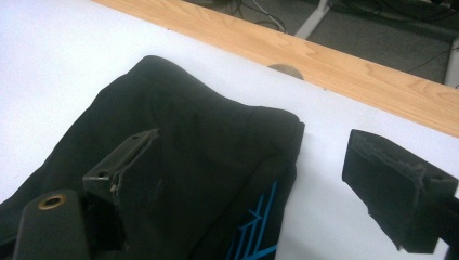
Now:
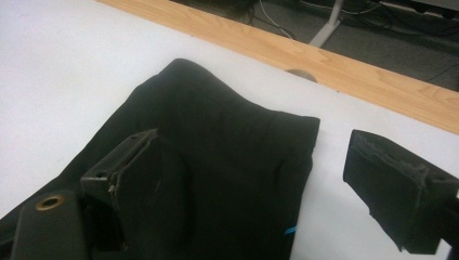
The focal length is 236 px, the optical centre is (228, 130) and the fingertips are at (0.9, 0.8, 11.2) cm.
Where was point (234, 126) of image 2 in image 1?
[210, 125]
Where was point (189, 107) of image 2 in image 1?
[161, 108]
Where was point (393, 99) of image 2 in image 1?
[383, 94]
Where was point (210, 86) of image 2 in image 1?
[183, 84]
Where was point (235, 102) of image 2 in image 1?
[210, 100]
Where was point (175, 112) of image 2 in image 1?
[146, 115]
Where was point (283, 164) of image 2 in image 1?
[264, 161]
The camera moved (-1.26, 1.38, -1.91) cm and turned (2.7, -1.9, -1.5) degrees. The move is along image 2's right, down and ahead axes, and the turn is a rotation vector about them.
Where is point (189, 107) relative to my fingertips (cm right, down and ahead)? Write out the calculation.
In image 1: (161, 108)
Lens distortion: small
With the camera's turn undone = (161, 108) rotated by (-2.7, 1.9, 1.5) degrees = (170, 118)
Parallax in x = 170 - 189 = -19 px
Pixels from centre = 170 - 228 = -58 px
Depth = (focal length * move right - pixels from centre * move ahead) / parallax = (236 * (-1.26) - (-58) * (-1.91)) / (-19) = (-297.36 - 110.78) / (-19) = -408.14 / (-19) = 21.5 cm
Right of the camera = (x - centre x) * depth / focal length = (189 - 228) * 21.5 / 236 = -3.6 cm
Down from the camera = (y - centre y) * depth / focal length = (107 - 130) * 21.5 / 236 = -2.1 cm
Offset = (right, down, depth) - fingertips = (-3.6, -2.1, 21.5) - (0.9, 0.8, 11.2) = (-4.5, -2.9, 10.3) cm
Is that point where the fingertips would close? no
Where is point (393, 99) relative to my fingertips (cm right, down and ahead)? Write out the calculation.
In image 1: (383, 94)
Lens distortion: small
With the camera's turn undone = (383, 94) rotated by (-2.7, 1.9, 1.5) degrees = (394, 109)
Parallax in y = 109 - 99 = 10 px
Pixels from centre = 109 - 130 = -21 px
Depth = (focal length * move down - pixels from centre * move ahead) / parallax = (236 * 1.38 - (-21) * (-1.91)) / 10 = (325.68 - 40.11) / 10 = 285.57 / 10 = 28.6 cm
Right of the camera ~ 20.2 cm
Down from the camera ~ -3.9 cm
Offset = (right, down, depth) - fingertips = (20.2, -3.9, 28.6) - (0.9, 0.8, 11.2) = (19.3, -4.7, 17.4) cm
Is that point where the fingertips would close? no
